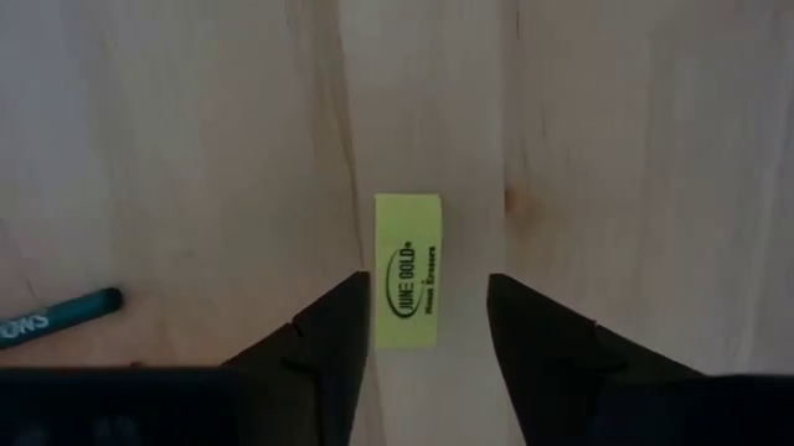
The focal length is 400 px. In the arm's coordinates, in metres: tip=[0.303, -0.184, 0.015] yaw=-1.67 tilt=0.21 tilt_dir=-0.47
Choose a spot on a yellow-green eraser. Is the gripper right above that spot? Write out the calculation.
Yellow-green eraser: pixel (407, 288)
Where the gripper would land: (427, 277)
Offset right in the picture ≈ -0.006 m
Offset up in the picture ≈ -0.004 m
Picture right, in the arm's axes = (cos(yaw), sin(yaw)) = (cos(-1.67), sin(-1.67)) = (-0.099, -0.995)
Picture up, in the arm's axes = (-sin(yaw), cos(yaw)) = (0.995, -0.099)
Move = offset right · picture right + offset up · picture up = -0.006 · (-0.099, -0.995) + (-0.004) · (0.995, -0.099) = (-0.003, 0.006) m
Goal = tip + move = (0.303, -0.184) + (-0.003, 0.006) = (0.300, -0.178) m
Distance to move = √((-0.003)² + 0.006²) = 0.007 m
Lined up (within 0.02 m)? 0.007 < 0.02, so yes
